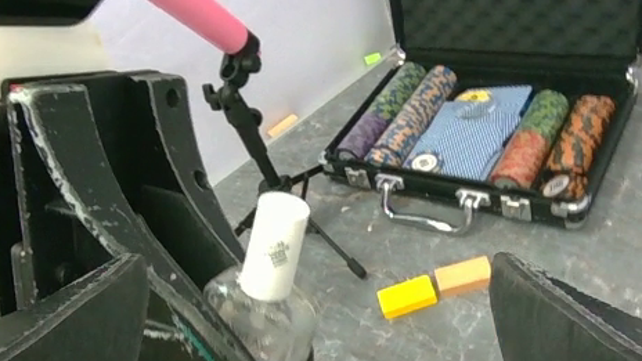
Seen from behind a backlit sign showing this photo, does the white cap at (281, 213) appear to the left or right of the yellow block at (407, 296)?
Right.
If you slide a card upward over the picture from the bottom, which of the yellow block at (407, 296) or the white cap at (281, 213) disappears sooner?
The yellow block.
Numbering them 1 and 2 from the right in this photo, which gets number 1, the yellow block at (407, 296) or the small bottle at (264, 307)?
The yellow block.
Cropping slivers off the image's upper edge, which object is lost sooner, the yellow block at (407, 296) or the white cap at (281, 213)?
The white cap.
